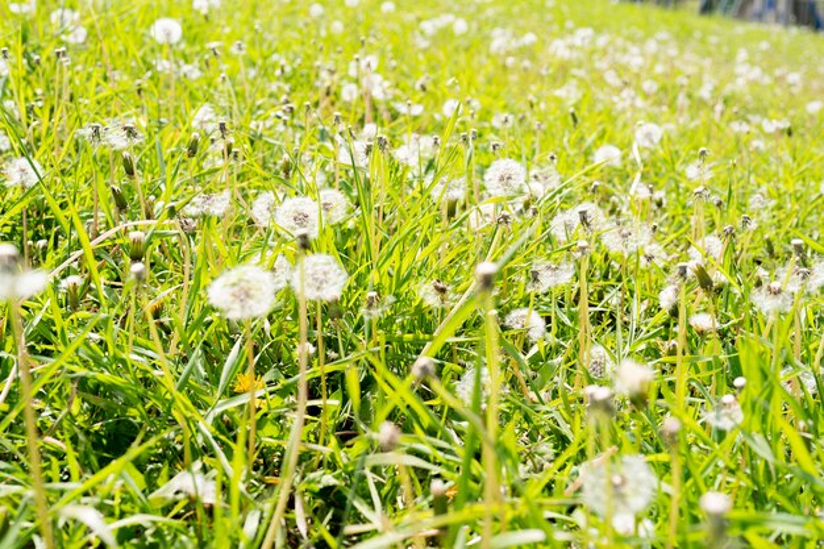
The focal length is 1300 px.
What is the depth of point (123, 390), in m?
0.852
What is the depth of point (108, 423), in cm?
85.6
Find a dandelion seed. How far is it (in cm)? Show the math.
Position in the image: (619, 486)
Edge pixels: (583, 489), (657, 482)
Size in pixels = √((657 - 583)² + (489 - 482)²) = 74 px
Physical size ≈ 3.9 cm
Distance from the camera = focal length · physical size / size in pixels = 1300 · 3.9 / 74 = 68.5 cm
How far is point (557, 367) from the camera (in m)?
0.962
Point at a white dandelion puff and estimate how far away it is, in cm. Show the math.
Position in the image: (244, 292)
Edge pixels: (208, 298), (277, 287)
Size in pixels = √((277 - 208)² + (298 - 287)²) = 70 px
Physical size ≈ 4.3 cm
Distance from the camera = focal length · physical size / size in pixels = 1300 · 4.3 / 70 = 79.9 cm
